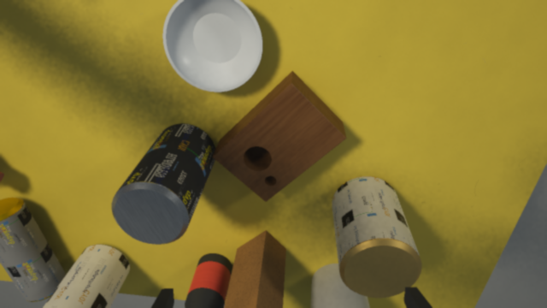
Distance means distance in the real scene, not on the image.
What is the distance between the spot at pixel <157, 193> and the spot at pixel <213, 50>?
Roughly 5.8 in
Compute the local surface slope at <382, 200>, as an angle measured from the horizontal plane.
Roughly 90°
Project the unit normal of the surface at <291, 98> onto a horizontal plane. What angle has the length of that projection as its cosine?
Roughly 90°
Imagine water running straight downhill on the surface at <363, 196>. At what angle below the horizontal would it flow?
Roughly 90°
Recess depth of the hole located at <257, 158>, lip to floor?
Roughly 1.2 in
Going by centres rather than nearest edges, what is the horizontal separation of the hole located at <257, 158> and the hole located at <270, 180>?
Roughly 1.1 in
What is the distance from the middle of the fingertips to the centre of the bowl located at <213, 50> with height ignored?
Roughly 3.7 in
